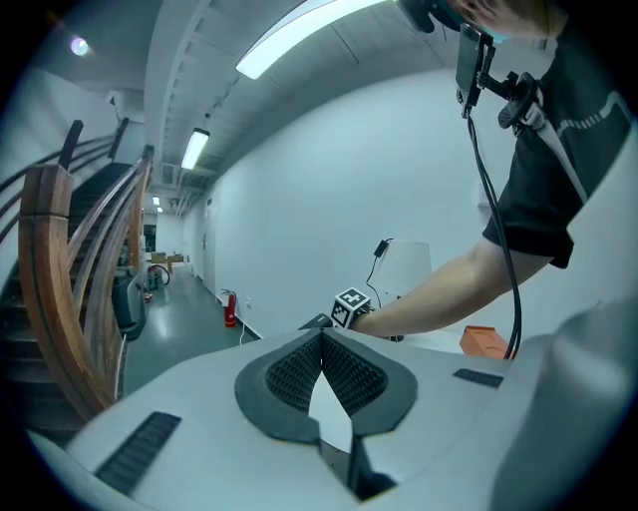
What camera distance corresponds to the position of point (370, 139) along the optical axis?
0.706 m

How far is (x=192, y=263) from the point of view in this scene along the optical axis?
3476 mm

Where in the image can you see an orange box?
(486,341)

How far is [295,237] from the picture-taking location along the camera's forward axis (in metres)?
1.077

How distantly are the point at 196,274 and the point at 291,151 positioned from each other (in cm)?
391.4

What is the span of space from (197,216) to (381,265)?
4.155m

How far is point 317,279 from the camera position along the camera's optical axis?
972 mm

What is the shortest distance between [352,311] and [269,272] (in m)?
1.082

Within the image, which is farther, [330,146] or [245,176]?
[245,176]

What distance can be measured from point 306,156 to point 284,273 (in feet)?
3.001

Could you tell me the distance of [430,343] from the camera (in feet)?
1.456

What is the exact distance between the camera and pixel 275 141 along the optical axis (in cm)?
122.5

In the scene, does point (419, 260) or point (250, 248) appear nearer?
point (419, 260)

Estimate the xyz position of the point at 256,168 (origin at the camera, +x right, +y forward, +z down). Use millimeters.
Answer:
(-683, 1411, -925)

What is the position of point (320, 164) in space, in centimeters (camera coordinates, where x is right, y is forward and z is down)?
(-0.1, 92.7, -61.1)

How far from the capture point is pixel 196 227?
3050mm

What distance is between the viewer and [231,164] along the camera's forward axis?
72.47 inches

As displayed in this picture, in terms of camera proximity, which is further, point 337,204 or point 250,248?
point 250,248
